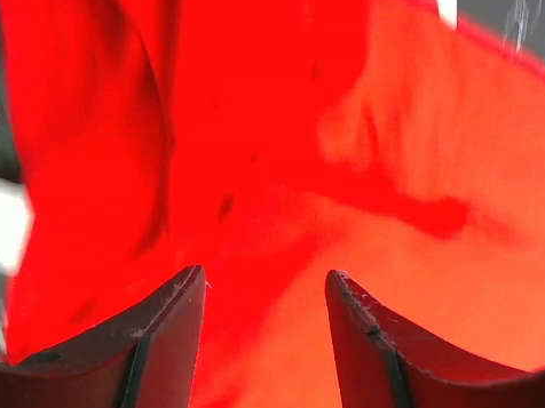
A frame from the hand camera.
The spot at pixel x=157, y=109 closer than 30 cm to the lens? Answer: Yes
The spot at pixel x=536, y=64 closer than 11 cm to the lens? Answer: No
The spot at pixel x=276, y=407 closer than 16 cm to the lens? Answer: No
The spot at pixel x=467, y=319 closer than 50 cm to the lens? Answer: Yes
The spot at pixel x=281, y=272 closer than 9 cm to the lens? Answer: No
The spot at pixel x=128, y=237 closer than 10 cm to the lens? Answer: No
